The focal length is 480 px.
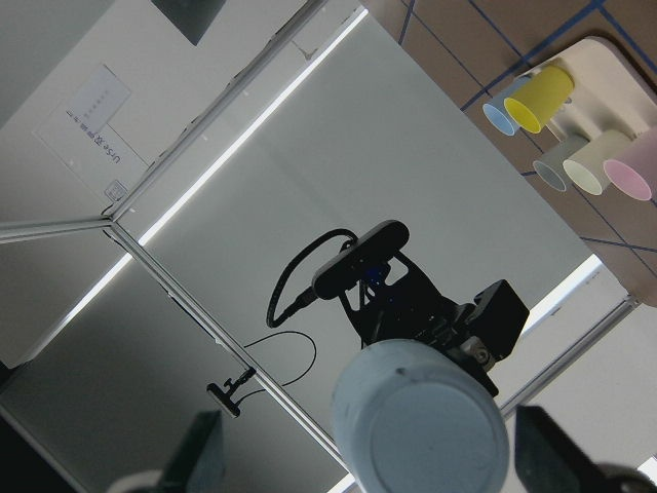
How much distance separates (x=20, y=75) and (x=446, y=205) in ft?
7.934

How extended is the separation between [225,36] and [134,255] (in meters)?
1.666

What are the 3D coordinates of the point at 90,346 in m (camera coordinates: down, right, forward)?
(0.558, -1.336, 2.657)

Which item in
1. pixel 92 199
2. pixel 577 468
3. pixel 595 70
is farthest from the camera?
pixel 92 199

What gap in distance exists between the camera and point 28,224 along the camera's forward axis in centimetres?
109.6

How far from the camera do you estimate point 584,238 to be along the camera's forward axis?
128.4 centimetres

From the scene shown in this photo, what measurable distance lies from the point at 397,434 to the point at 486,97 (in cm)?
103.9

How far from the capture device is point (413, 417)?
0.560 feet

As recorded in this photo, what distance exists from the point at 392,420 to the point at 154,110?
279.0 cm

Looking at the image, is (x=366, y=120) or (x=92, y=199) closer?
(x=366, y=120)

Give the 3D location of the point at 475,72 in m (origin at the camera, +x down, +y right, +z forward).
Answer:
(-0.370, 0.308, 1.013)

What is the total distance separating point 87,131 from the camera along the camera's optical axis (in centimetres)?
267.4

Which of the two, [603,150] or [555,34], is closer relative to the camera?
[555,34]

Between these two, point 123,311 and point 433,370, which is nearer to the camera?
point 433,370

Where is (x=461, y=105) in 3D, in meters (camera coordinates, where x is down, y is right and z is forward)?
(-0.369, 0.341, 1.247)

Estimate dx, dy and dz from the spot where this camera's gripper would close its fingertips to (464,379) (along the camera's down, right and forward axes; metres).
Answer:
(-0.006, 0.040, 0.024)

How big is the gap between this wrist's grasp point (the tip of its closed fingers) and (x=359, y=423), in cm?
1.4

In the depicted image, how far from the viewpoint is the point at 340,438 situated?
18.9 cm

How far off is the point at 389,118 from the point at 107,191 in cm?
162.3

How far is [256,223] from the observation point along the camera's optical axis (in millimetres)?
2615

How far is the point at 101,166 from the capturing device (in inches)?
105.80

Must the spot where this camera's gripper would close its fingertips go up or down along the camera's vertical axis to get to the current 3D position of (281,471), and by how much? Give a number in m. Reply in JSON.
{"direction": "down", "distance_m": 1.187}

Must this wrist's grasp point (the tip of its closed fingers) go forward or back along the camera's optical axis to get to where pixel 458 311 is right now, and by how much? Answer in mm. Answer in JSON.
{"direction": "forward", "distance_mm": 151}

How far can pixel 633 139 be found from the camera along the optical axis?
0.729m

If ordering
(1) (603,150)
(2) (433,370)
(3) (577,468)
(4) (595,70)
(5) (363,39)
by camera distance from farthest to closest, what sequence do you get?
(5) (363,39) > (1) (603,150) > (4) (595,70) > (2) (433,370) > (3) (577,468)

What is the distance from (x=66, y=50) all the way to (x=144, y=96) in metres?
0.511

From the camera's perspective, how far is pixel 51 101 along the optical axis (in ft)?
8.762
